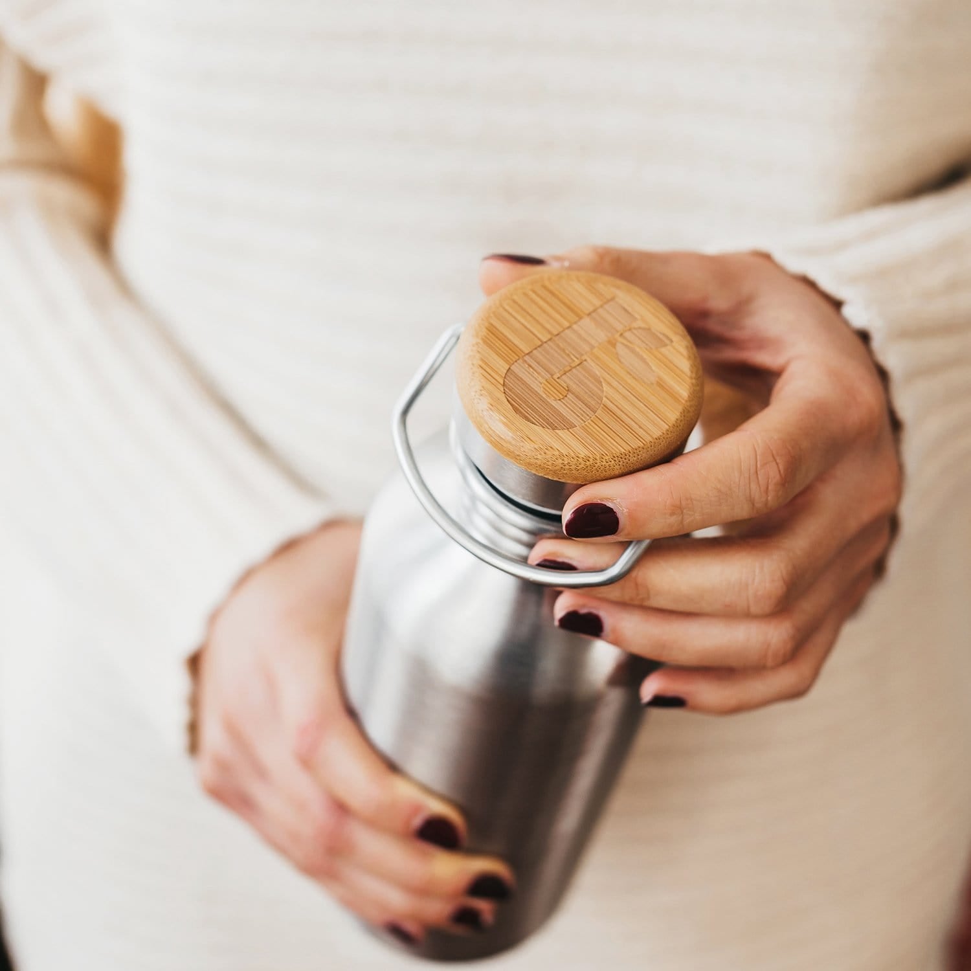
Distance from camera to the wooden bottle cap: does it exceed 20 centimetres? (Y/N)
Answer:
Y
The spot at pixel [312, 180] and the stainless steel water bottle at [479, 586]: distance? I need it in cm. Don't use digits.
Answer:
nineteen centimetres
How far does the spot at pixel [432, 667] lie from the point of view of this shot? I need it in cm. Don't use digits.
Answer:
thirty-five centimetres
